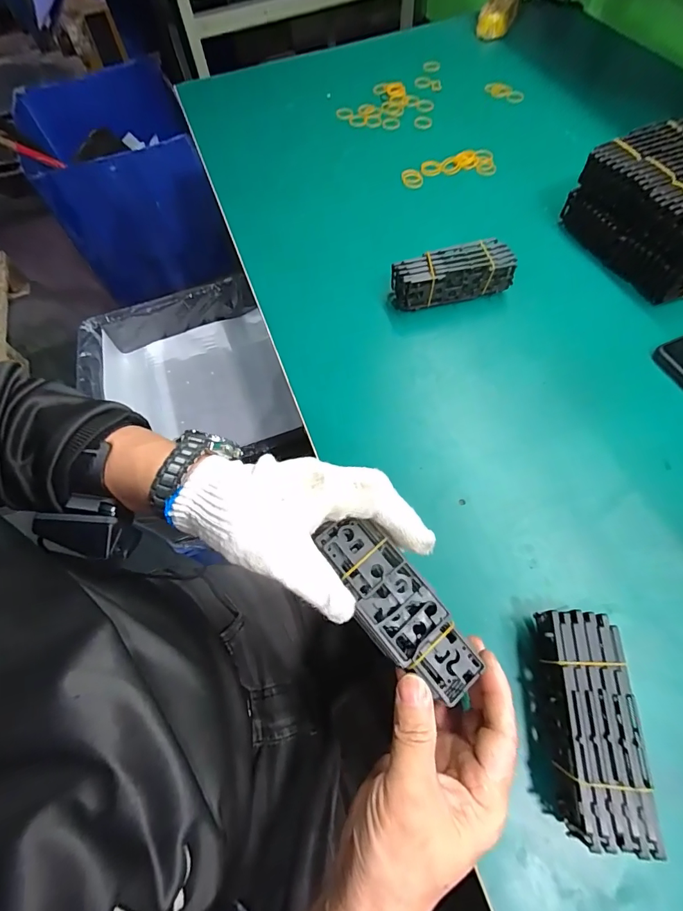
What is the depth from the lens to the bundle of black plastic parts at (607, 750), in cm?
27.2
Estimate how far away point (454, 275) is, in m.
0.444
